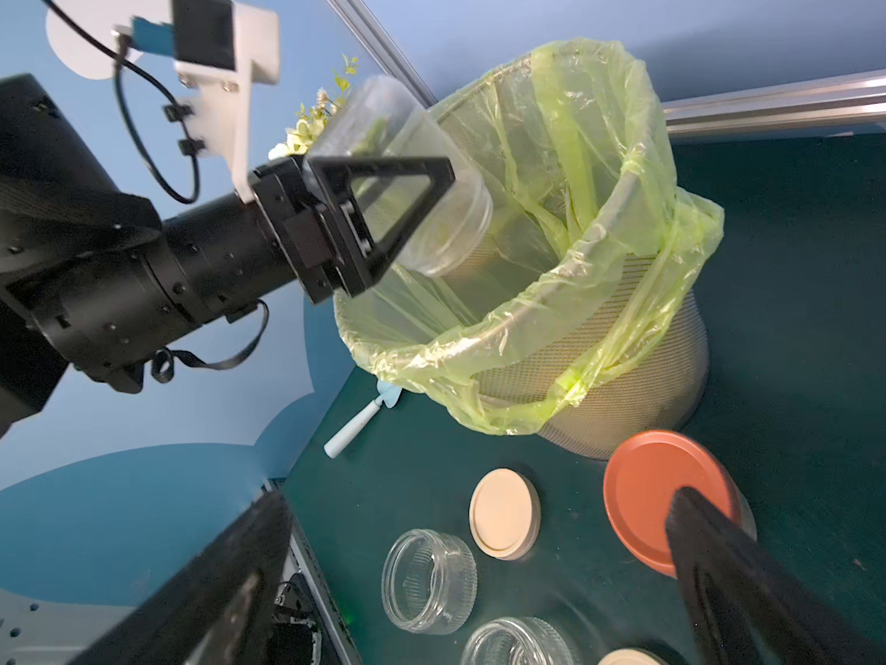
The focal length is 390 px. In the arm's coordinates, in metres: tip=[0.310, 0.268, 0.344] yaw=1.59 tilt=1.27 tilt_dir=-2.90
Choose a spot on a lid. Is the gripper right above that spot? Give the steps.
Lid: at (661, 460)
Where the gripper would land: (724, 630)
Error right in the image: about 0.010 m (measured in the arm's xy plane; from this camera angle, the point appears left of the landing spot)
Error up in the image: about 0.081 m
Image right, in the arm's axes = (cos(yaw), sin(yaw)) = (cos(1.59), sin(1.59)) = (-0.019, 1.000)
Image up, in the arm's axes = (-sin(yaw), cos(yaw)) = (-1.000, -0.019)
Move = error right * image right + error up * image up = 0.010 * (-0.019, 1.000) + 0.081 * (-1.000, -0.019) = (-0.081, 0.008) m
New position = tip + move = (0.310, 0.268) + (-0.081, 0.008) = (0.229, 0.276) m
Length of the move = sqrt((-0.081)^2 + 0.008^2) = 0.081 m
Lined up (within 0.02 m)? 0.081 >= 0.02, so no
